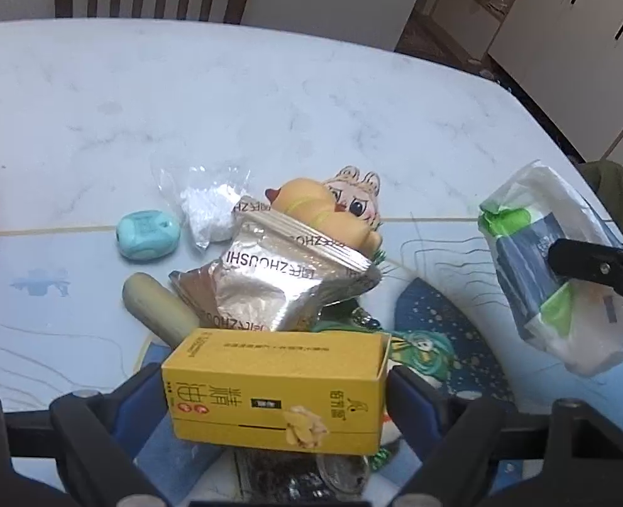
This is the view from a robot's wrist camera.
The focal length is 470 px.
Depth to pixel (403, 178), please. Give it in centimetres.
about 40.3cm

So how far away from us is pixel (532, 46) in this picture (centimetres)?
about 211.0cm

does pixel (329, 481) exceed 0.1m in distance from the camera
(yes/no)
yes

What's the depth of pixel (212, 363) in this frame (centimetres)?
about 13.8cm

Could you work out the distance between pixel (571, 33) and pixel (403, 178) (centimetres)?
about 216.2cm

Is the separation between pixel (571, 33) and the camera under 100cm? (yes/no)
no

